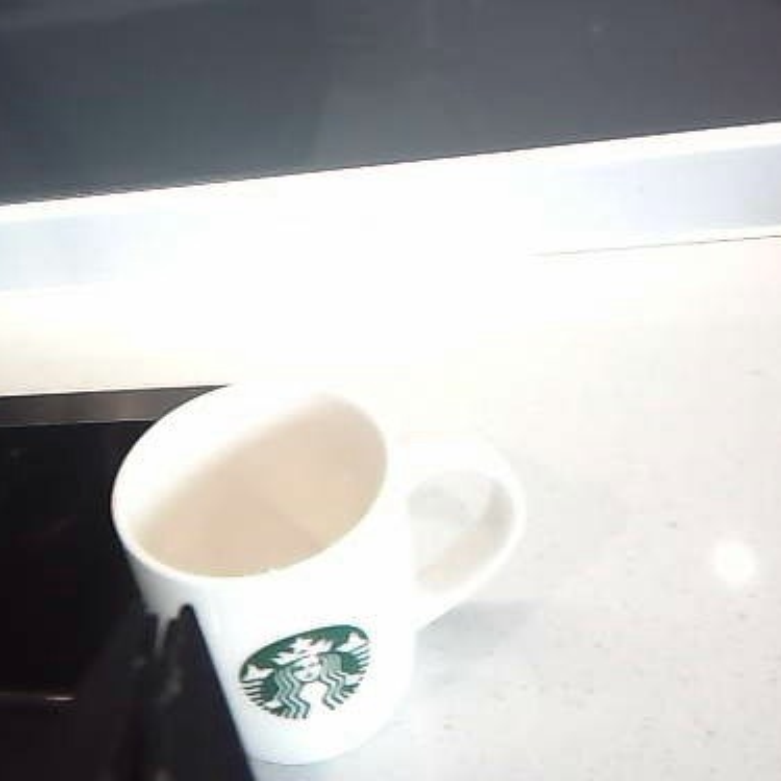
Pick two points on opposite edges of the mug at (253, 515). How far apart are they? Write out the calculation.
True span ≈ 10.8 cm
Edges: (145, 434), (417, 637)
Span in pixels = √((417 − 145)² + (637 − 434)²) = 339 px
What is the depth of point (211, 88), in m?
0.509
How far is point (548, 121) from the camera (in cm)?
48.9
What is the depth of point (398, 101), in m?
0.496
